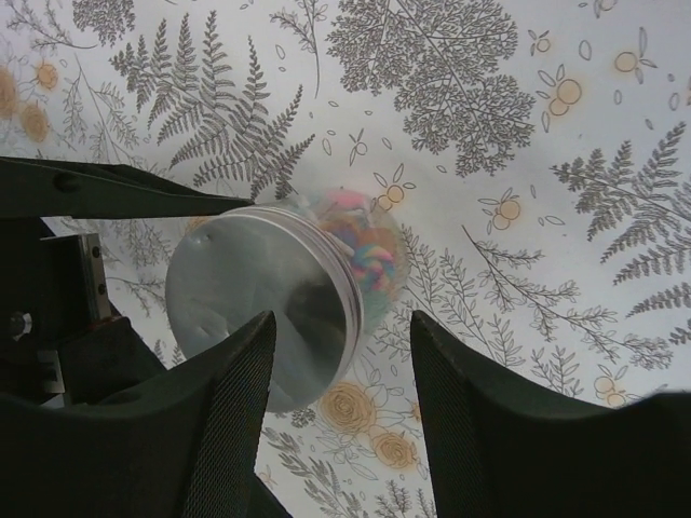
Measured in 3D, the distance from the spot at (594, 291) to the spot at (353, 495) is 8.3 in.
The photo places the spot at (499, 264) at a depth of 8.9 in.
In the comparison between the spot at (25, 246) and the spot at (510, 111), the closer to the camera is the spot at (25, 246).
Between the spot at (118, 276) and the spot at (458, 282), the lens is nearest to the spot at (458, 282).
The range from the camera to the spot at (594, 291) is 8.3 in.
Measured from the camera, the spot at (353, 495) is 11.8 in away.
